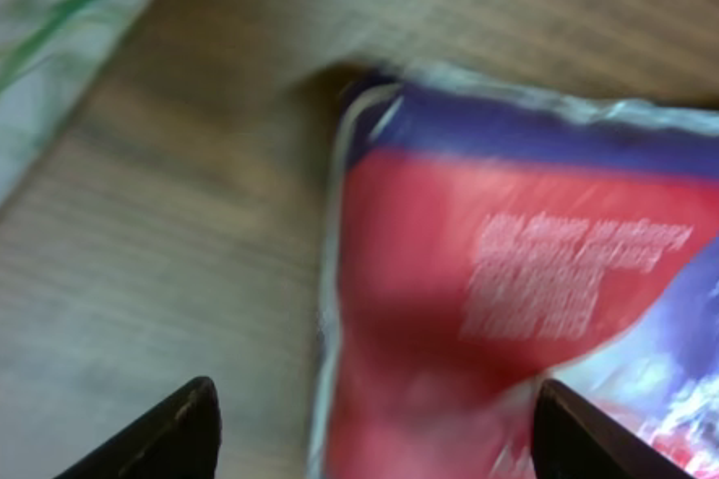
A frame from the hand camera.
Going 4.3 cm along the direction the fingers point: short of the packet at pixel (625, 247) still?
no

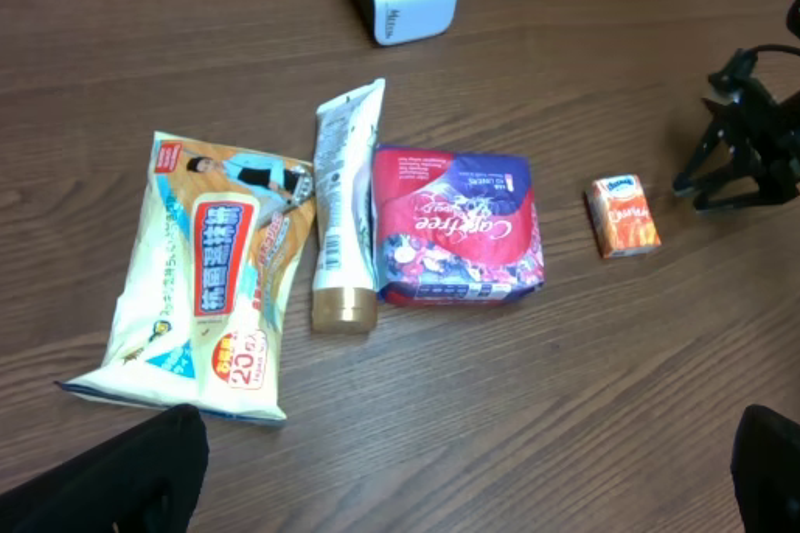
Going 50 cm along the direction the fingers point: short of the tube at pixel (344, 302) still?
no

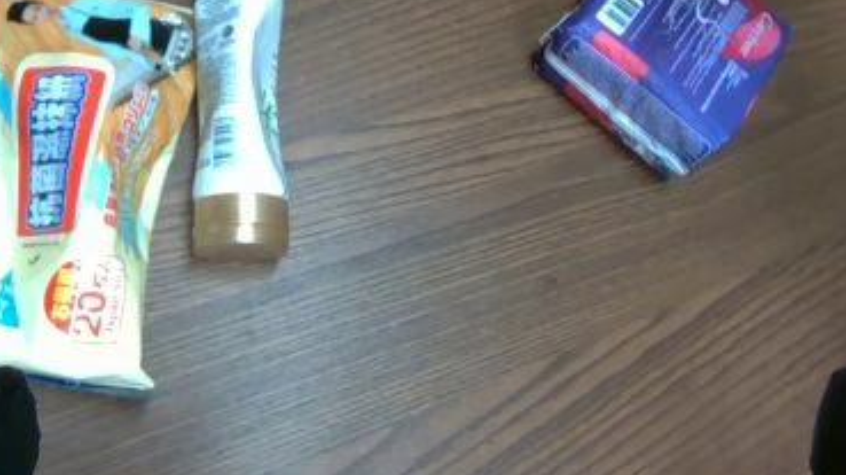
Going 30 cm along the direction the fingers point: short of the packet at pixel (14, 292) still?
no

